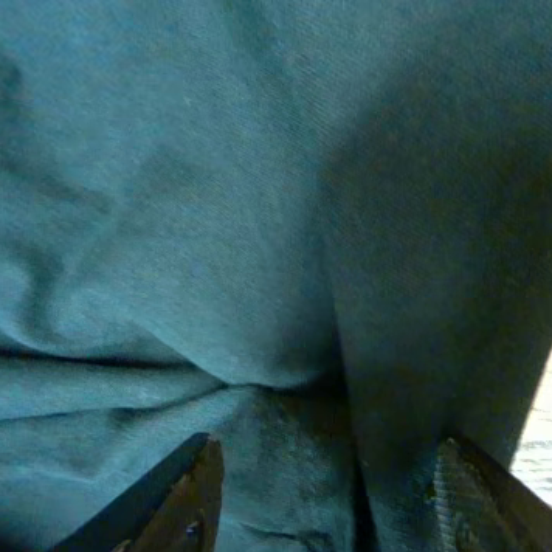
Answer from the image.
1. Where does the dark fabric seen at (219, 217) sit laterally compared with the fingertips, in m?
left 0.028 m
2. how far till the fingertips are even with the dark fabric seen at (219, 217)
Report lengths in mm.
50 mm
